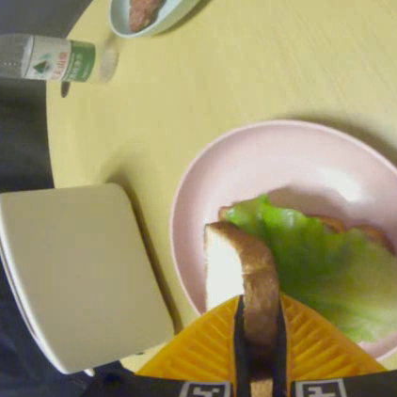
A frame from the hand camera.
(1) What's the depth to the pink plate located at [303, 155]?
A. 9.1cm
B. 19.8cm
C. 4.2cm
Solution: B. 19.8cm
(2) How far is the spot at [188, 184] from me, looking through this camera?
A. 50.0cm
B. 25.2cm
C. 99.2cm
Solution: B. 25.2cm
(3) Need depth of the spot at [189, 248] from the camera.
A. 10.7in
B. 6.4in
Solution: A. 10.7in
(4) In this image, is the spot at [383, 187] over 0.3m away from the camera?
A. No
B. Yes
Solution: A. No
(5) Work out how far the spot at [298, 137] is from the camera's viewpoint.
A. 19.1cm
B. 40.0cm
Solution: A. 19.1cm
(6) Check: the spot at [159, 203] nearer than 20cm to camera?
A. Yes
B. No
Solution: B. No
